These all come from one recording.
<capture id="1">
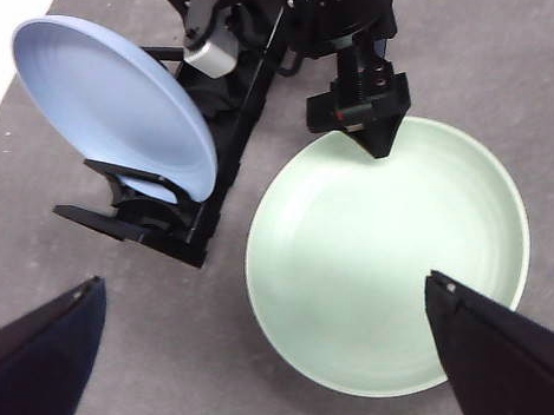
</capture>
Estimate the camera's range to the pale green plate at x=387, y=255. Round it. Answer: 39 cm.
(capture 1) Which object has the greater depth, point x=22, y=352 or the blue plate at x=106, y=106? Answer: The blue plate at x=106, y=106.
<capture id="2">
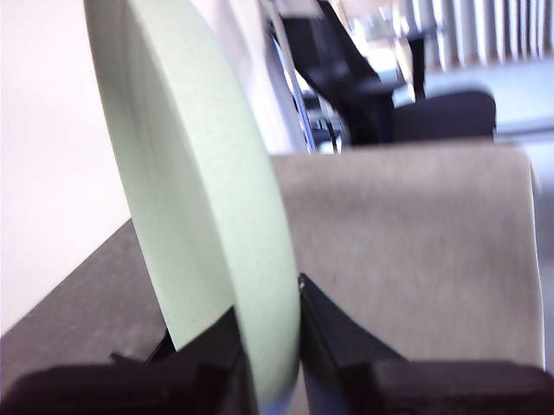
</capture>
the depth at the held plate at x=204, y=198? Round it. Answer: 8 cm.
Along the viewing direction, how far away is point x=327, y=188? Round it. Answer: 76 cm.
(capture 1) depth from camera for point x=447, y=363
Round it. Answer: 12 cm.
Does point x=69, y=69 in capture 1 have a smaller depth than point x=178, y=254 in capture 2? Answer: No.
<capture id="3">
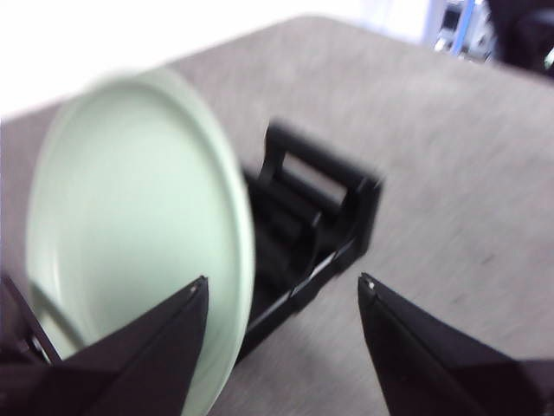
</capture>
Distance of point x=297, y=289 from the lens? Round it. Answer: 29 cm.
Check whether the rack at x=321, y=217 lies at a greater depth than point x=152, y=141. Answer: Yes.
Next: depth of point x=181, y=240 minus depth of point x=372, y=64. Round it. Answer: -40 cm.
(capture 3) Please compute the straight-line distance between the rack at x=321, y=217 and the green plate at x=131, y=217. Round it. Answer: 12 cm.
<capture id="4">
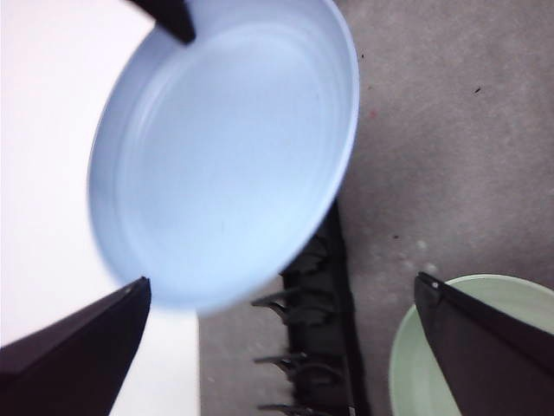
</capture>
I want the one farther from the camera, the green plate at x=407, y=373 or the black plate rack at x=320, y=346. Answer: The black plate rack.
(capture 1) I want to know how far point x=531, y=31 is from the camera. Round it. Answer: 40 cm.
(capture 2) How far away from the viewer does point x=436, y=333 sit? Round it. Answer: 45 cm.
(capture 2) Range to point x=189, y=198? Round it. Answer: 17 cm.
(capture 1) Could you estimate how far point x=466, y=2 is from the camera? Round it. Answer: 43 cm.
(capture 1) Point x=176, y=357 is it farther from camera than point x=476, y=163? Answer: Yes.
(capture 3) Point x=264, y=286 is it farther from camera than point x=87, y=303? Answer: Yes.
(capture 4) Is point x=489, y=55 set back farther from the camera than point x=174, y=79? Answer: Yes.
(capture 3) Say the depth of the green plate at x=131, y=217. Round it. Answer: 23 cm.
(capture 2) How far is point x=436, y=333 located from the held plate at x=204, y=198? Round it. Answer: 45 cm.
